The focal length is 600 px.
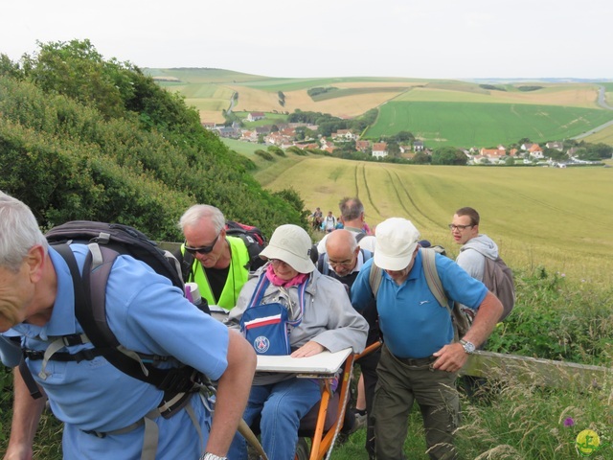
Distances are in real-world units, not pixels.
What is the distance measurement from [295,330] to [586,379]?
2.13 meters

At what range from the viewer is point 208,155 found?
14211 mm

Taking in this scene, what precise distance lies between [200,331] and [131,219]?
20.6 feet

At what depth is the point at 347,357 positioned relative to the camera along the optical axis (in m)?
3.65

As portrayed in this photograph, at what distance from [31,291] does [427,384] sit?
3027 mm

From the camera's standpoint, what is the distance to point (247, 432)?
2.68 m

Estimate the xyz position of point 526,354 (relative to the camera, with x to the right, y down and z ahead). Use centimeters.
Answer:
(207, 117, 562)

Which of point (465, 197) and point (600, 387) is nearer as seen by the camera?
point (600, 387)

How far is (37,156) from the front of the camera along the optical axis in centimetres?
696

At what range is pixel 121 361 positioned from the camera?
6.24 feet

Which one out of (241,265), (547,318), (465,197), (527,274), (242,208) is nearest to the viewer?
(241,265)

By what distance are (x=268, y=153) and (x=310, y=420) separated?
5557 cm

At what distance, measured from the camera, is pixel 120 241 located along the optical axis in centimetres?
205

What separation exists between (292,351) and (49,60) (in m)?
12.7

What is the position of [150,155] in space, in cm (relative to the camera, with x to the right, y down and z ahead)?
(-292, -139, 1119)

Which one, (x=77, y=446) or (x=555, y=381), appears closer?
(x=77, y=446)

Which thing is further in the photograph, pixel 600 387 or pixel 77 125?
pixel 77 125

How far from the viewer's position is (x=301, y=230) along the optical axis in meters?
4.00

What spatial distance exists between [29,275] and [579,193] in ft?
202

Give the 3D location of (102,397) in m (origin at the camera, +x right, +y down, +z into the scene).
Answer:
(-0.67, 0.55, 1.97)

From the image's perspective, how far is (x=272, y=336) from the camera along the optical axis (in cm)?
361

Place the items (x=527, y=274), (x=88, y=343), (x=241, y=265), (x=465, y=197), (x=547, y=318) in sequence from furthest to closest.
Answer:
(x=465, y=197)
(x=527, y=274)
(x=547, y=318)
(x=241, y=265)
(x=88, y=343)

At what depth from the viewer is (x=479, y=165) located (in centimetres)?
7319
